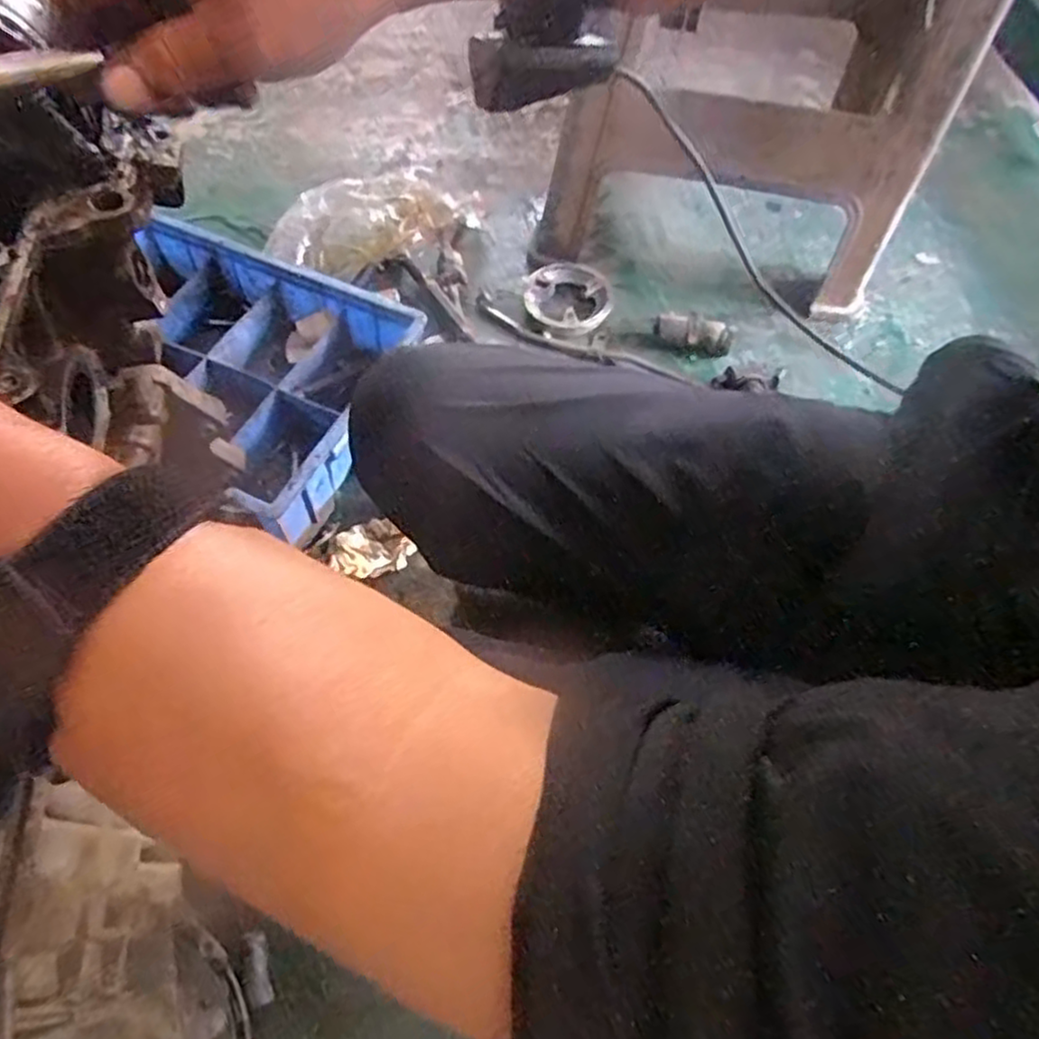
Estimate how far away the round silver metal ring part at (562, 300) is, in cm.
97.9
